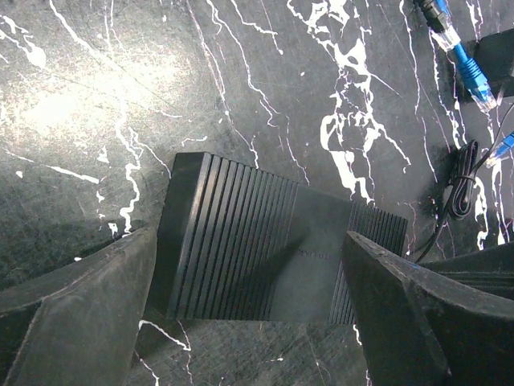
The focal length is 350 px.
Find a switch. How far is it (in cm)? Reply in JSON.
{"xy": [239, 216], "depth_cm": 14.5}
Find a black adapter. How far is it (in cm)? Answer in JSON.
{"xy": [501, 53], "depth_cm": 27.4}
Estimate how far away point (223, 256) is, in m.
0.142
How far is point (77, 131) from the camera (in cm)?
13.4
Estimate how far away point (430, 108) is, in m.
0.263
